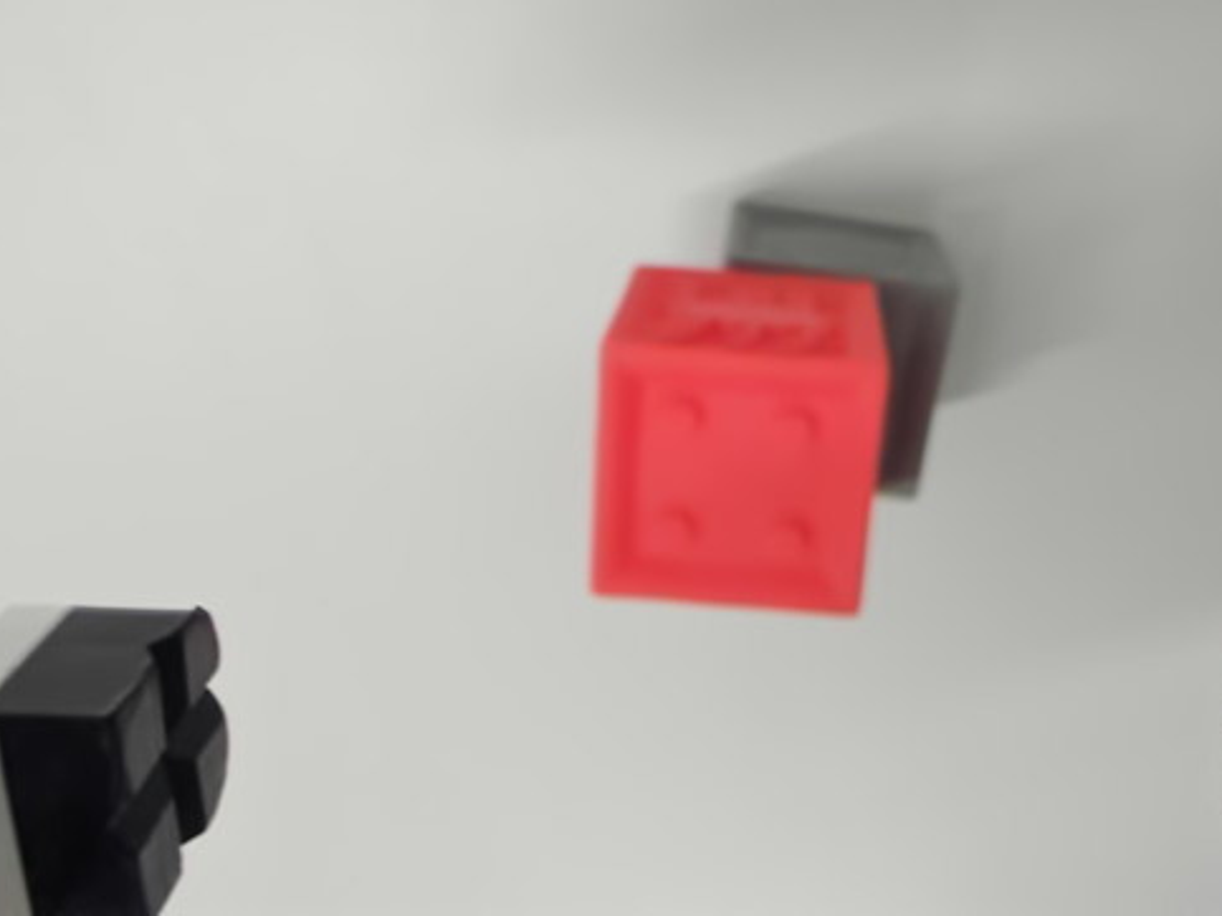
How wide must the gripper open to fit around the red cube at (x=742, y=408)? Answer: About 5.2 cm
In this image, which is closer: the grey cube at (x=770, y=239) or the red cube at (x=742, y=408)? Answer: The red cube
